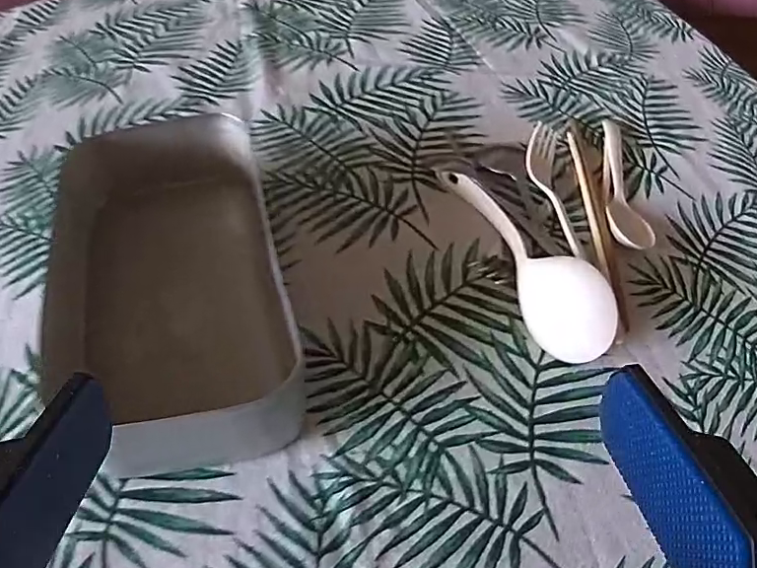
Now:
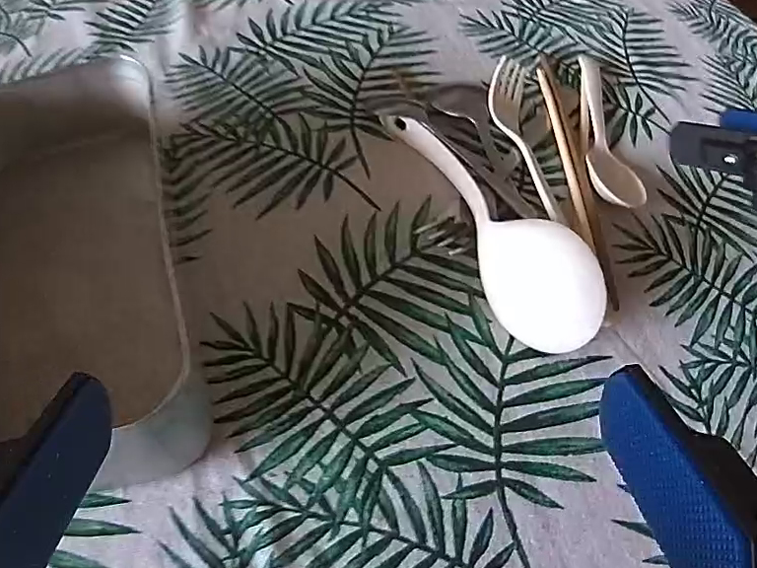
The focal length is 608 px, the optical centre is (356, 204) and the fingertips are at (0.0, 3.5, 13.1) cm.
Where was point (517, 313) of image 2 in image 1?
[547, 331]
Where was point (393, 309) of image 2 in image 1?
[449, 327]
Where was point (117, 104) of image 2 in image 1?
[219, 154]
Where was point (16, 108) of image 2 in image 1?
[128, 153]
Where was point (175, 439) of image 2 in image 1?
[275, 425]
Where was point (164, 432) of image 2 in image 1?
[263, 419]
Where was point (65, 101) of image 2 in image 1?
[172, 149]
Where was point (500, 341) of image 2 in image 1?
[533, 353]
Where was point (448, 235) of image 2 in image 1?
[493, 270]
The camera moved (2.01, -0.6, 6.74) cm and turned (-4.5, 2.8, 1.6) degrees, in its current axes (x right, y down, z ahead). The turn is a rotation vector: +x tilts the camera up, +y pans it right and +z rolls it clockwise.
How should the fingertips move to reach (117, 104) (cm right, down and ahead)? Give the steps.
Match in image 1: (219, 154)
Lens distortion: too large to triangulate
Depth: about 31.3 cm
Right of the camera: about -13.1 cm
Down from the camera: about -5.6 cm
Offset = (right, down, depth) - fingertips = (-13.1, -5.6, 31.3) - (0.0, 3.5, 13.1) = (-13.1, -9.1, 18.2) cm
Between the fingers? no
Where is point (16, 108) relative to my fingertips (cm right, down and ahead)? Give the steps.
Match in image 1: (128, 153)
Lens distortion: too large to triangulate
Depth: about 29.5 cm
Right of the camera: about -18.8 cm
Down from the camera: about -5.3 cm
Offset = (right, down, depth) - fingertips = (-18.8, -5.3, 29.5) - (0.0, 3.5, 13.1) = (-18.8, -8.8, 16.4) cm
Between the fingers? no
